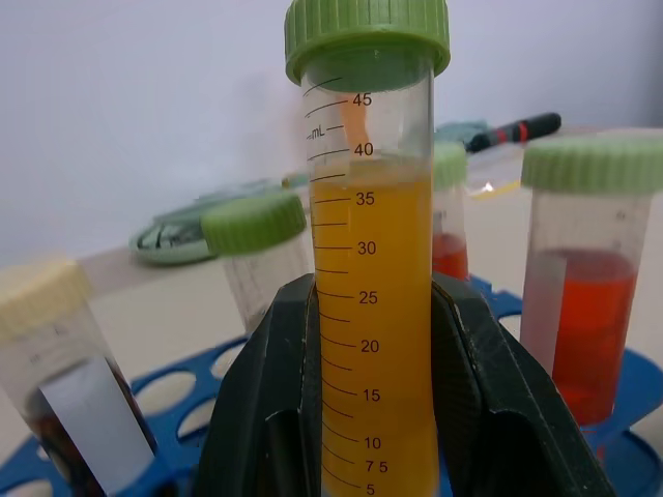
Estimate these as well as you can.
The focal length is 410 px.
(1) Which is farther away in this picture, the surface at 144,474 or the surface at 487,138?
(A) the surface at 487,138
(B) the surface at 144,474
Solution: A
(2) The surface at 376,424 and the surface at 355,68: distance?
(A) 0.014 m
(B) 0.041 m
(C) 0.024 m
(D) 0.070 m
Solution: D
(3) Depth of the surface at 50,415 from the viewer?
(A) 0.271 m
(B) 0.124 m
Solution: B
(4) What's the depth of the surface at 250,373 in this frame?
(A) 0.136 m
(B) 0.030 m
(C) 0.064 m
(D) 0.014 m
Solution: C
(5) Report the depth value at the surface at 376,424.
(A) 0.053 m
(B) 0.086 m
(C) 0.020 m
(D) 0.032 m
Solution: B
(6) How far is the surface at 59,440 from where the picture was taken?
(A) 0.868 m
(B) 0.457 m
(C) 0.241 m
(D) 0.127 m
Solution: D
